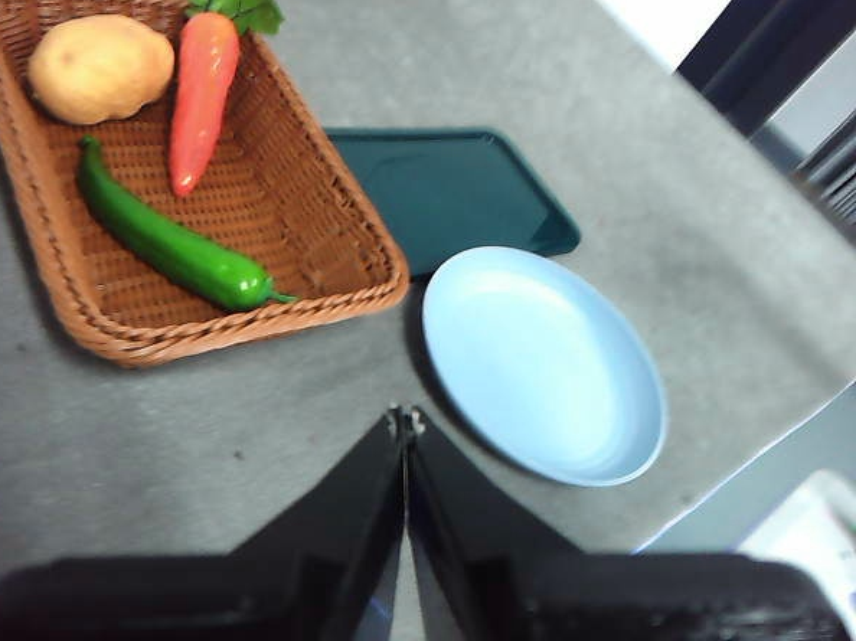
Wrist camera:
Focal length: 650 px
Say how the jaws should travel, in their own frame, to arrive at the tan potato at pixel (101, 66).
Left 187 millimetres / up 62 millimetres / forward 313 millimetres.
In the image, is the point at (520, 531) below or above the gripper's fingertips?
Below.
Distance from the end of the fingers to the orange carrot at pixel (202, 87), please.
About 377 millimetres.
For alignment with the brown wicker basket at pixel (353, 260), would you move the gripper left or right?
Left.
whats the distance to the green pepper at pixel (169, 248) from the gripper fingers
About 282 millimetres.
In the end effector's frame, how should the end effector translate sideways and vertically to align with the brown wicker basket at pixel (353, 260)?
Left 33 millimetres / down 52 millimetres.
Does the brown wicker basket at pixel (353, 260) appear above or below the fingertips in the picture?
Above.
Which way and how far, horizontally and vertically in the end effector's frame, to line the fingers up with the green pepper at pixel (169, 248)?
Left 135 millimetres / down 34 millimetres.
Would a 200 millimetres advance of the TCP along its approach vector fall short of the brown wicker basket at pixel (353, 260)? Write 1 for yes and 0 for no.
1
